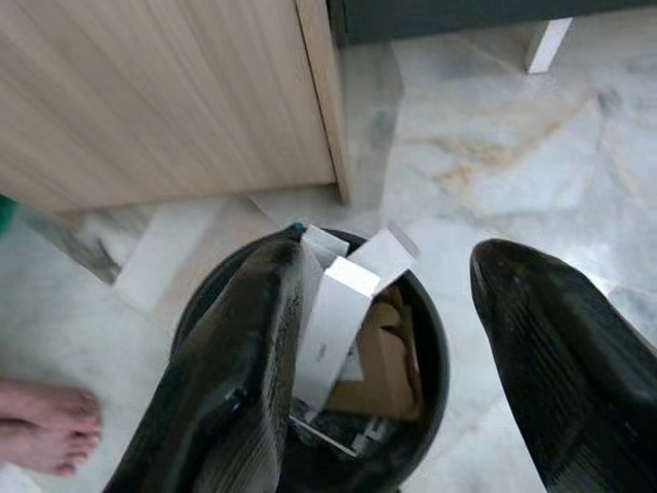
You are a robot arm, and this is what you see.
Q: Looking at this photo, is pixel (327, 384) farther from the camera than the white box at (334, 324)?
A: Yep.
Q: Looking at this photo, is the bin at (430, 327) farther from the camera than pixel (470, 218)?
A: Nope.
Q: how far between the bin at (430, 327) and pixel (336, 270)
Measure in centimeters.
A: 11.3
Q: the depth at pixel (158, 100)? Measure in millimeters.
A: 492
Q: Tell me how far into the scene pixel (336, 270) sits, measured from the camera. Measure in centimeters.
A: 41.6
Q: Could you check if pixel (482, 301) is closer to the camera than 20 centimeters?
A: Yep.
